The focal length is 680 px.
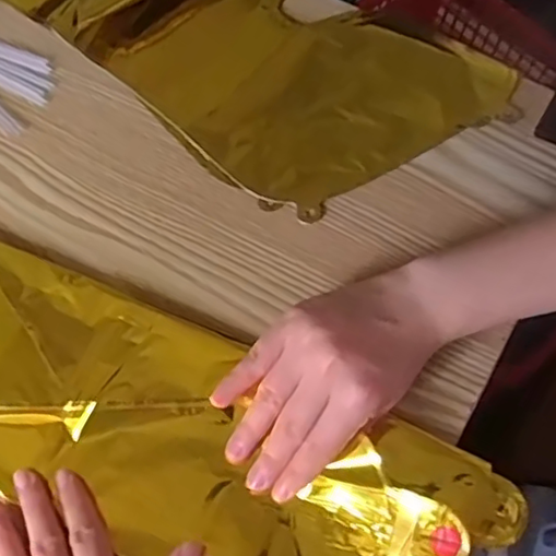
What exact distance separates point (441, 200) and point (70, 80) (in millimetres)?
273

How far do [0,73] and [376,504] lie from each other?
1.265 ft

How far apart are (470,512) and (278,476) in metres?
0.10

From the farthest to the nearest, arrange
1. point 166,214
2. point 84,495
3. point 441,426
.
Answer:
point 166,214 → point 441,426 → point 84,495

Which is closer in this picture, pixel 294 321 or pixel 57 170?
pixel 294 321

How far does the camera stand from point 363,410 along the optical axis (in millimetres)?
343

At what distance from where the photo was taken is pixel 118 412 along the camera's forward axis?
38.2 centimetres

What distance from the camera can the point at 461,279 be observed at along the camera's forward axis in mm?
385

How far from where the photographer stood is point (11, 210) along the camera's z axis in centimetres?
43.5

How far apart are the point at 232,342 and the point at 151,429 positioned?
0.229ft

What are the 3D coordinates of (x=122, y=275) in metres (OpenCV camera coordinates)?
(-0.098, -0.001, 0.420)

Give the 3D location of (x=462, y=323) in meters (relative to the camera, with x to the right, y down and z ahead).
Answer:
(0.102, 0.026, 0.384)

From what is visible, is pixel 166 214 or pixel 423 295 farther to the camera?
pixel 166 214

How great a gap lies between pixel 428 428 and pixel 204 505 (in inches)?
5.25

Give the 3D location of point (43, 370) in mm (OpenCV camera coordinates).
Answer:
(-138, 55, 389)

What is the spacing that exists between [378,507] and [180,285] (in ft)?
0.57

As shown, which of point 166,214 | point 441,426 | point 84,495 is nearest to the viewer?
point 84,495

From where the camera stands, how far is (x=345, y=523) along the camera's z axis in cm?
35.8

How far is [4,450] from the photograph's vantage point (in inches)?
14.41

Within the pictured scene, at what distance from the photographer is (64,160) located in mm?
453

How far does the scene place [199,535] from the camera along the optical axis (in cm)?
36.1

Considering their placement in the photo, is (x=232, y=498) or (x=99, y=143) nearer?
(x=232, y=498)

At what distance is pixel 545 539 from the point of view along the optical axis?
463 mm
